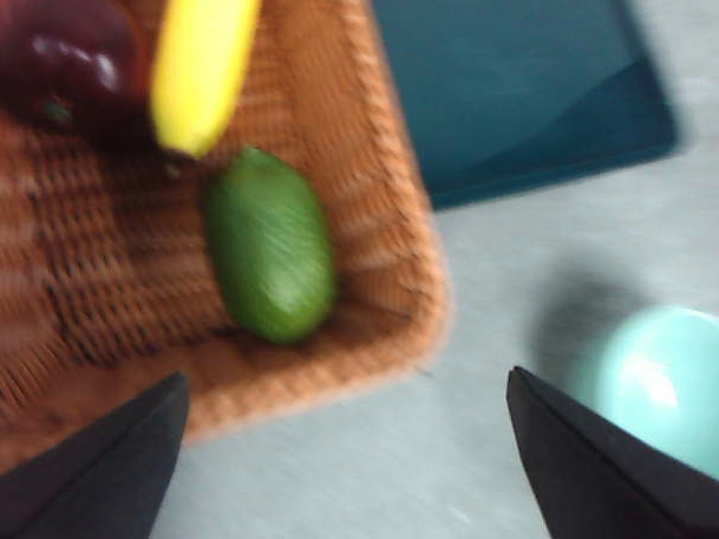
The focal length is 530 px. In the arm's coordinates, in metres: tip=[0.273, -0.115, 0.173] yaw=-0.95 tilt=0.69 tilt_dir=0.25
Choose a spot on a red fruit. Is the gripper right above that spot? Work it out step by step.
Red fruit: at (64, 63)
Where the gripper would land: (285, 396)
Offset right in the image ≈ -0.091 m
Offset up in the image ≈ 0.125 m
Image right, in the arm's axes = (cos(yaw), sin(yaw)) = (cos(-0.95), sin(-0.95)) = (0.582, -0.813)
Image up, in the arm's axes = (-sin(yaw), cos(yaw)) = (0.813, 0.582)
Move = offset right × image right + offset up × image up = -0.091 × (0.582, -0.813) + 0.125 × (0.813, 0.582) = (0.049, 0.147) m
Goal = tip + move = (0.273, -0.115) + (0.049, 0.147) = (0.322, 0.032) m
Length of the move = √(0.049² + 0.147²) = 0.155 m
Lined up (within 0.02 m)? 0.155 ≥ 0.02, so no
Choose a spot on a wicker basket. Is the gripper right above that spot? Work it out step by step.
Wicker basket: at (93, 299)
Where the gripper would land: (285, 396)
Offset right in the image ≈ -0.081 m
Offset up in the image ≈ 0.045 m
Image right, in the arm's axes = (cos(yaw), sin(yaw)) = (cos(-0.95), sin(-0.95)) = (0.582, -0.813)
Image up, in the arm's axes = (-sin(yaw), cos(yaw)) = (0.813, 0.582)
Move = offset right × image right + offset up × image up = -0.081 × (0.582, -0.813) + 0.045 × (0.813, 0.582) = (-0.011, 0.092) m
Goal = tip + move = (0.273, -0.115) + (-0.011, 0.092) = (0.262, -0.023) m
Length of the move = √((-0.011)² + 0.092²) = 0.093 m
Lined up (within 0.02 m)? 0.093 ≥ 0.02, so no
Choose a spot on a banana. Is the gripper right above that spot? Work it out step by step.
Banana: at (208, 27)
Where the gripper would land: (285, 396)
Offset right in the image ≈ -0.039 m
Offset up in the image ≈ 0.160 m
Image right, in the arm's axes = (cos(yaw), sin(yaw)) = (cos(-0.95), sin(-0.95)) = (0.582, -0.813)
Image up, in the arm's axes = (-sin(yaw), cos(yaw)) = (0.813, 0.582)
Move = offset right × image right + offset up × image up = -0.039 × (0.582, -0.813) + 0.160 × (0.813, 0.582) = (0.107, 0.125) m
Goal = tip + move = (0.273, -0.115) + (0.107, 0.125) = (0.380, 0.010) m
Length of the move = √(0.107² + 0.125²) = 0.165 m
Lined up (within 0.02 m)? 0.165 ≥ 0.02, so no
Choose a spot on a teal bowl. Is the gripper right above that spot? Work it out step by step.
Teal bowl: at (649, 378)
Where the gripper would land: (285, 396)
Offset right in the image ≈ 0.242 m
Offset up in the image ≈ 0.012 m
Image right, in the arm's axes = (cos(yaw), sin(yaw)) = (cos(-0.95), sin(-0.95)) = (0.582, -0.813)
Image up, in the arm's axes = (-sin(yaw), cos(yaw)) = (0.813, 0.582)
Move = offset right × image right + offset up × image up = 0.242 × (0.582, -0.813) + 0.012 × (0.813, 0.582) = (0.151, -0.190) m
Goal = tip + move = (0.273, -0.115) + (0.151, -0.190) = (0.424, -0.305) m
Length of the move = √(0.151² + (-0.190)²) = 0.243 m
Lined up (within 0.02 m)? 0.243 ≥ 0.02, so no
